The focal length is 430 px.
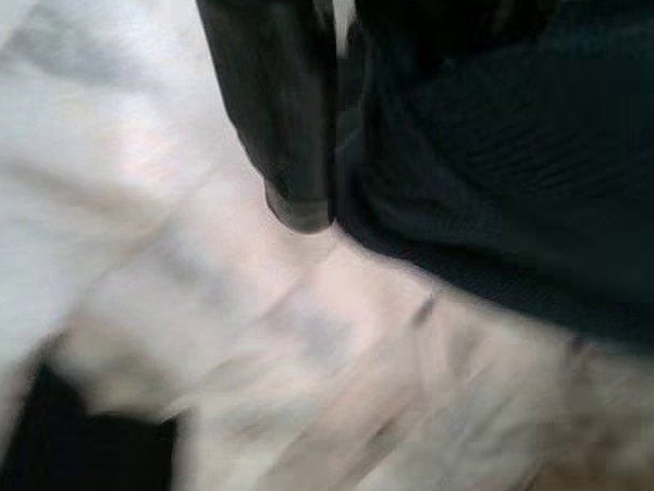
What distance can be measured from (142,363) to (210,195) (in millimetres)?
398

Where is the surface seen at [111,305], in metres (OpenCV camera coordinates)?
(-0.414, 0.115, 0.823)

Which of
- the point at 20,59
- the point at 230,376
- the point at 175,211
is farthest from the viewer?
the point at 230,376

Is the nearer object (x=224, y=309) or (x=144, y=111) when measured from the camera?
(x=144, y=111)

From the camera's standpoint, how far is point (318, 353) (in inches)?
37.49

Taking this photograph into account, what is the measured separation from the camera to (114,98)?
0.643 meters

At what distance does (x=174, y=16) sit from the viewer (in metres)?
0.609

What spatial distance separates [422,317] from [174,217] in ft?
1.846

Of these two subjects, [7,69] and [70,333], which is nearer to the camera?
[7,69]

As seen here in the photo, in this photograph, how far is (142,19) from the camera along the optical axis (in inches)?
23.78

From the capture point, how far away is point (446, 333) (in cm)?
100.2

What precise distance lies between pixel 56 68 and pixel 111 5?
0.118 metres

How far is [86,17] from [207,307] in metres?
0.511

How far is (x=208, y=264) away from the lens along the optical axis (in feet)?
2.652

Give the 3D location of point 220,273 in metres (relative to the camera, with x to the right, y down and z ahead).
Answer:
(-0.203, 0.054, 0.821)

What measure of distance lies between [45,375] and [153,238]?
335mm

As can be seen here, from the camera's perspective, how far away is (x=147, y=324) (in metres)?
0.845

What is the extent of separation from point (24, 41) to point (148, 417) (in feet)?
2.257

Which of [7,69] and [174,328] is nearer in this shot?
[7,69]

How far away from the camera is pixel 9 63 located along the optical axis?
0.597 m

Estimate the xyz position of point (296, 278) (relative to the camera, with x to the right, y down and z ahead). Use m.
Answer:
(-0.061, 0.065, 0.853)

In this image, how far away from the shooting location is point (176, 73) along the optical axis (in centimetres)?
64.3

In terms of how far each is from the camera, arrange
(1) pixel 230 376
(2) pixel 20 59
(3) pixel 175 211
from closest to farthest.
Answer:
1. (2) pixel 20 59
2. (3) pixel 175 211
3. (1) pixel 230 376
